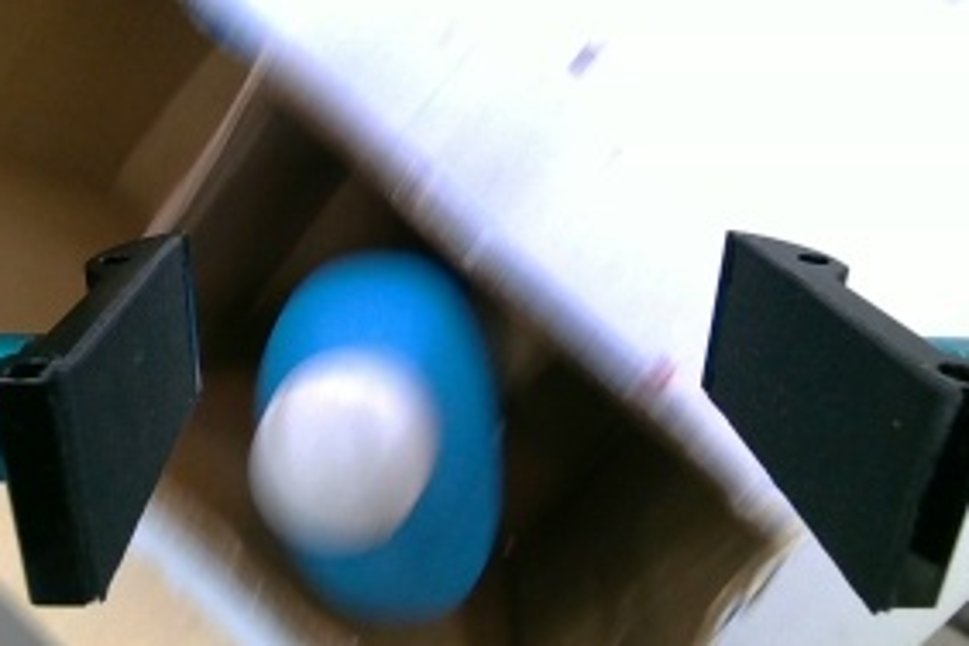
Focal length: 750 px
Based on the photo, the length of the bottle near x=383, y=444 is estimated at 8.6 cm.
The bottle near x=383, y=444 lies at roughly 13.5 cm from the camera.
